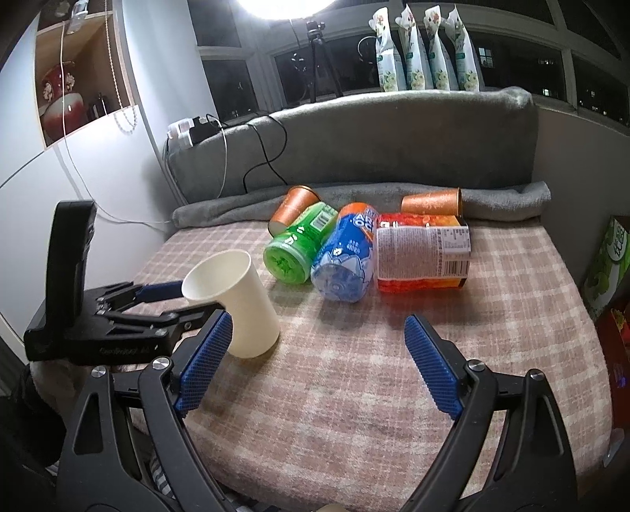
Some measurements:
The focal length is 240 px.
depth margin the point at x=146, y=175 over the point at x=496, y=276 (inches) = 11.9
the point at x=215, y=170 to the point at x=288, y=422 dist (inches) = 21.0
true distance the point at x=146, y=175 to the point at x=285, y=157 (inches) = 16.9
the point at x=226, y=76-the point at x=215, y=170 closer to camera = point at x=215, y=170
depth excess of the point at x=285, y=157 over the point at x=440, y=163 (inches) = 3.6
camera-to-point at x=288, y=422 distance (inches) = 6.7
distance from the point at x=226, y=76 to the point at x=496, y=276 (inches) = 47.4
